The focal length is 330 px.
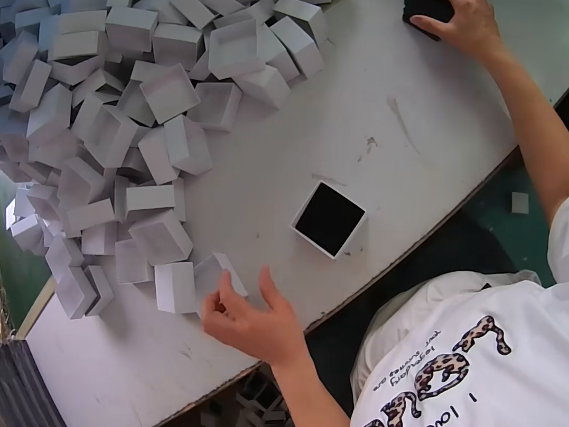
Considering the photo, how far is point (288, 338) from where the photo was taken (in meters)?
0.379

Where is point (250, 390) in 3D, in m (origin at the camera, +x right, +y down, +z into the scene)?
(-0.129, 0.676, 1.118)

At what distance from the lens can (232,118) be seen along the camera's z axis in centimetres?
51.7

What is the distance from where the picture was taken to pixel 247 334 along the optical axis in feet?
1.217

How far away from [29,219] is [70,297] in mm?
274

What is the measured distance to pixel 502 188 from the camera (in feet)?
3.353

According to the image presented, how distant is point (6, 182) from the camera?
827 mm

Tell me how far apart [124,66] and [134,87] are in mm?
83

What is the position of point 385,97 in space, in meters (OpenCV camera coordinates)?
(0.155, -0.178, 0.462)

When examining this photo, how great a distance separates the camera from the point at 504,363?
194 mm

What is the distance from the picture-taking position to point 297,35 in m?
0.432

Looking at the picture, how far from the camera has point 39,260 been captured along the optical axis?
2.184 ft

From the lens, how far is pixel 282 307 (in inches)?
15.65

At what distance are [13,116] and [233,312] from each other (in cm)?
56.7

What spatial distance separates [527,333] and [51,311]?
2.924 ft

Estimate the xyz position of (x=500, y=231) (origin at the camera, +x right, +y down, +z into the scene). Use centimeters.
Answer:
(83.1, 5.4, 105.3)

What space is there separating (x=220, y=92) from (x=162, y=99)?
121 mm

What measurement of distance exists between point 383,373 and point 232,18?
539 mm
